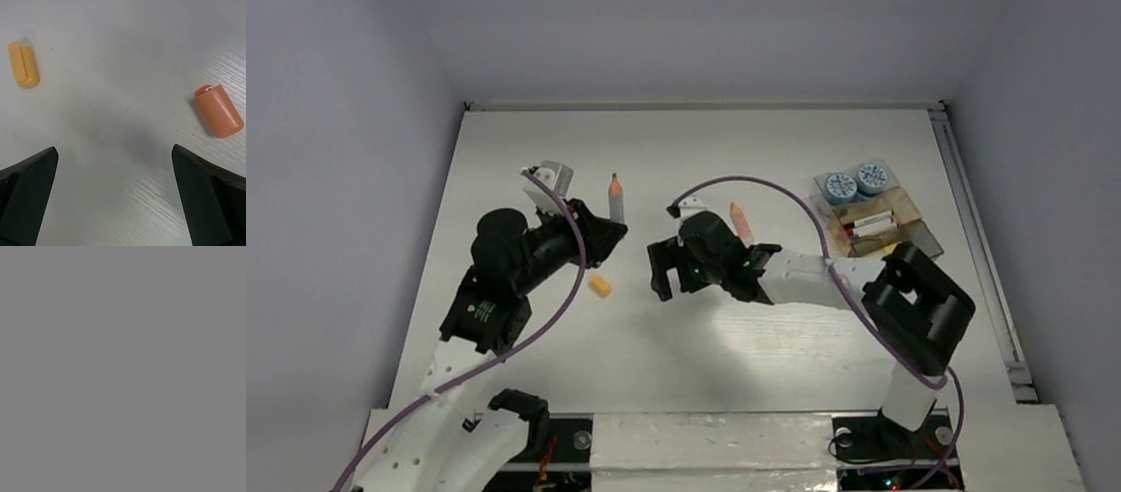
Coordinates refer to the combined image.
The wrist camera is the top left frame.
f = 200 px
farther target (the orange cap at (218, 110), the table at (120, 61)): table
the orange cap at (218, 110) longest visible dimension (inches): 1.8
